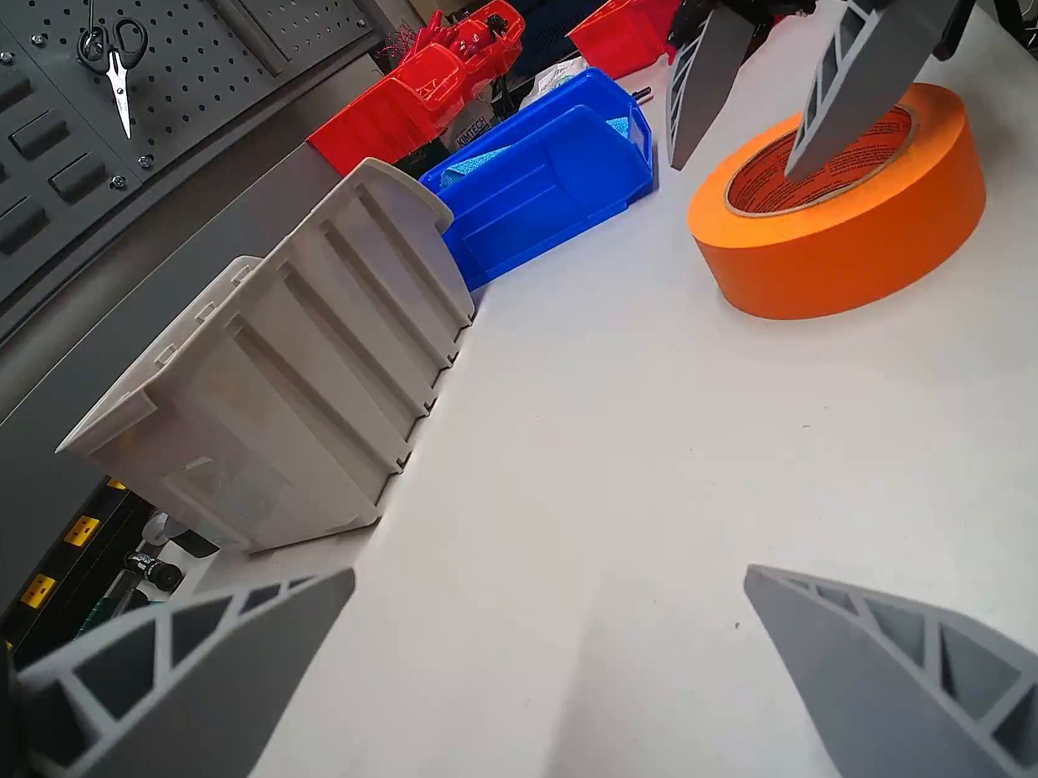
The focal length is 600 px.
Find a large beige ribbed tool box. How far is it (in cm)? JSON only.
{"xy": [263, 421], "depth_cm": 26.1}
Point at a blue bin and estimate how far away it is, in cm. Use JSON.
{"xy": [566, 169], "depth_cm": 39.1}
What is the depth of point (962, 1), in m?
0.166
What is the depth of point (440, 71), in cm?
62.5
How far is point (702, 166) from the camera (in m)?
0.383
